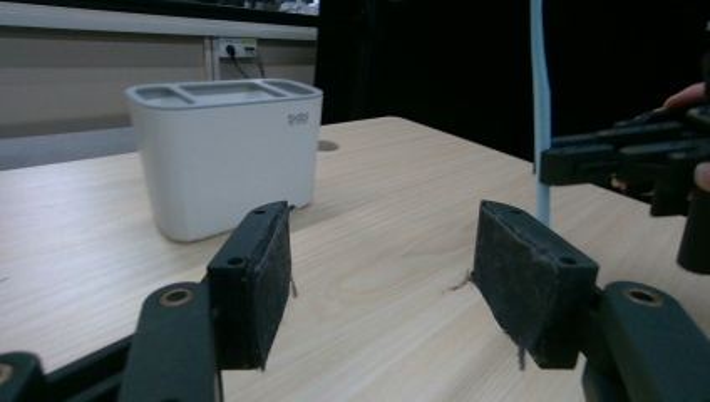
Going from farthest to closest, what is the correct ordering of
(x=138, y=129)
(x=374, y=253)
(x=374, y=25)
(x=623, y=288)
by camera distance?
(x=374, y=25)
(x=374, y=253)
(x=138, y=129)
(x=623, y=288)

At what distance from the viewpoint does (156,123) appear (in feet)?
0.79

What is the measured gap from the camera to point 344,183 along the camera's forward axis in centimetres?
43.0

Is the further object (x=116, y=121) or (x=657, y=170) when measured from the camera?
(x=116, y=121)

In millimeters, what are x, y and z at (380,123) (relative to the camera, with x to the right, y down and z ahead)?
(49, -148, 686)

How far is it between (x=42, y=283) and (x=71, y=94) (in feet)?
4.50

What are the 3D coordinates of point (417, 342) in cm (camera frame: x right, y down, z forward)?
(4.0, 8.9, 22.9)

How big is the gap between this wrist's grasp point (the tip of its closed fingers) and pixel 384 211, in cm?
26.3

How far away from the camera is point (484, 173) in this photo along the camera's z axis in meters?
0.51

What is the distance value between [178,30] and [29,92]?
0.53m

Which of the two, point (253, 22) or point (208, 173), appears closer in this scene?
point (208, 173)

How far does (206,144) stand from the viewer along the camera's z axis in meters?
0.26

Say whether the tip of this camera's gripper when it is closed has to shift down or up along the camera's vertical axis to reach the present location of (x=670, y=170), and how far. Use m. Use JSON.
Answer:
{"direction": "up", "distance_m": 0.025}

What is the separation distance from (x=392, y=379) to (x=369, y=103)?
1414mm

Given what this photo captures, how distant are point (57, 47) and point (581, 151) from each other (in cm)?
156.1

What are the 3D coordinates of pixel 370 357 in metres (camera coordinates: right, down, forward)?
(0.009, 0.093, 0.216)

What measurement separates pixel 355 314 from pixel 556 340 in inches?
7.29

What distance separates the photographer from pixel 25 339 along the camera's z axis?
20.1cm

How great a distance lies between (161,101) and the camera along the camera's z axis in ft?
0.96

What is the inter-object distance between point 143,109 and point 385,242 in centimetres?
21.4

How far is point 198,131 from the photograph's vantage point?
254mm

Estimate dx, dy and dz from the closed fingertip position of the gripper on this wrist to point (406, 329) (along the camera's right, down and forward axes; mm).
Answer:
(24, 76, 125)

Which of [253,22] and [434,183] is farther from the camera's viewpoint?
[253,22]

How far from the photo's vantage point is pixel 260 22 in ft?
3.75

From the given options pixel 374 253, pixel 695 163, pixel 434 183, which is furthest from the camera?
pixel 434 183

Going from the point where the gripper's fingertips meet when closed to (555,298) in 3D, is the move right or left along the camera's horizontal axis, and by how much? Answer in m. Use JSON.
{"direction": "right", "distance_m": 0.028}

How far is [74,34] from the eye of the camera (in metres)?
1.21
